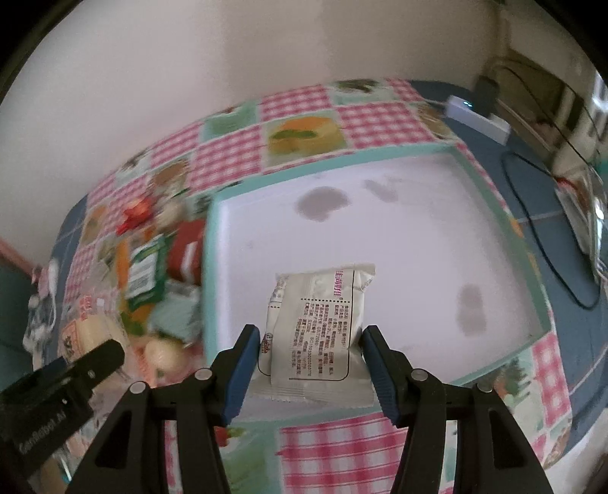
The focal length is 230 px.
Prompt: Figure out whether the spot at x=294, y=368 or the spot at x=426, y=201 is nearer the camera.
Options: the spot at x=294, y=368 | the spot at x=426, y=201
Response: the spot at x=294, y=368

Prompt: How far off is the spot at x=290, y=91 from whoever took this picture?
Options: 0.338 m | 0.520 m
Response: 0.338 m

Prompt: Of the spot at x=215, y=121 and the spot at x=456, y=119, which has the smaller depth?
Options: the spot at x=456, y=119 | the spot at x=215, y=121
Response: the spot at x=456, y=119

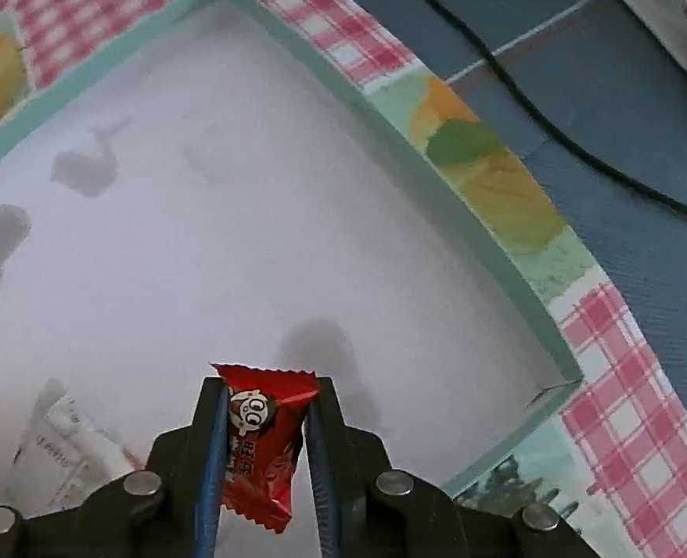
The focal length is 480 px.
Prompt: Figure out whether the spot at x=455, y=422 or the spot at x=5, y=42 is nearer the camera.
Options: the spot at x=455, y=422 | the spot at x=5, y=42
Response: the spot at x=455, y=422

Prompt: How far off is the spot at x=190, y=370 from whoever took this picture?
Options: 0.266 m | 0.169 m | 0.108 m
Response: 0.169 m

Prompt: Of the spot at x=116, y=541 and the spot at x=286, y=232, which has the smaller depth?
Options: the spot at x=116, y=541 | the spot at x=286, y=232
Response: the spot at x=116, y=541

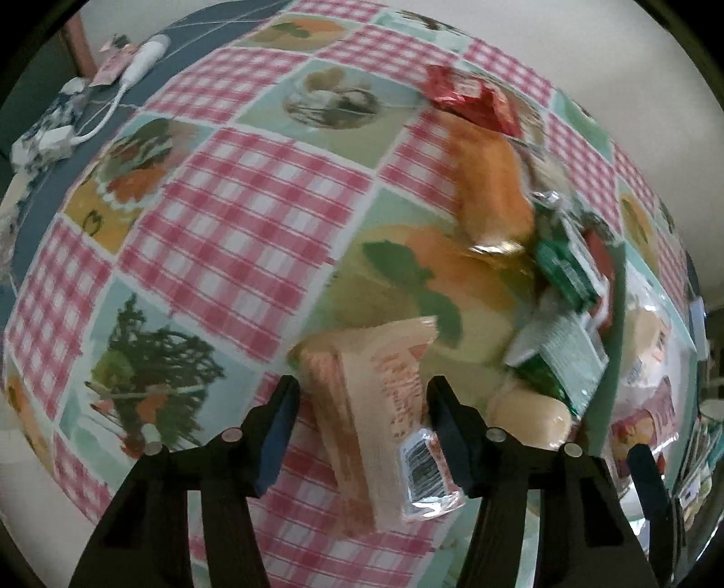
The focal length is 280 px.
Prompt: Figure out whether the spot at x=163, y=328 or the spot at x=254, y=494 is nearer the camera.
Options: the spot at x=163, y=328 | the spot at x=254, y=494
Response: the spot at x=254, y=494

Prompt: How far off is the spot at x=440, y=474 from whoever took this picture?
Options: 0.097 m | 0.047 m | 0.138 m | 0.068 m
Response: 0.097 m

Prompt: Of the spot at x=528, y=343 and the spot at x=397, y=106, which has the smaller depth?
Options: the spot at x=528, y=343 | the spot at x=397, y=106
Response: the spot at x=528, y=343

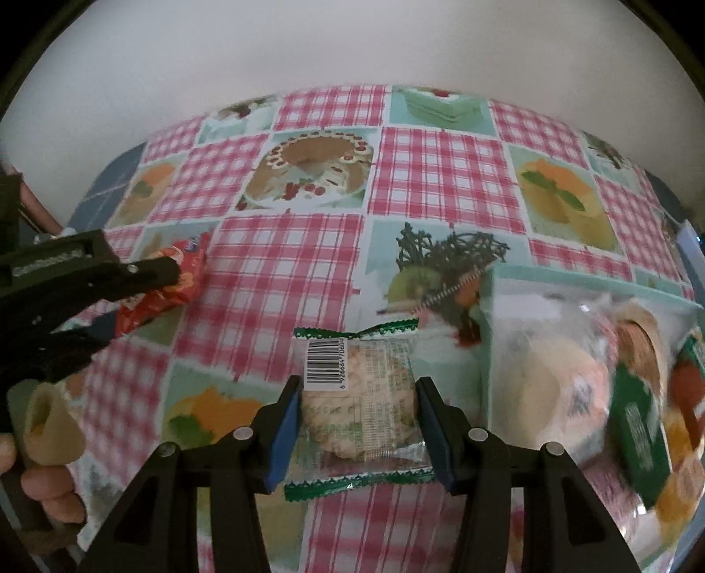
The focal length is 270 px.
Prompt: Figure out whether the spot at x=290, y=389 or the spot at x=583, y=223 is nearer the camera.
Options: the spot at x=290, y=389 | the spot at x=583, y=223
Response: the spot at x=290, y=389

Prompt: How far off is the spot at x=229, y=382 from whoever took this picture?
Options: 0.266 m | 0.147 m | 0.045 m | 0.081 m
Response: 0.147 m

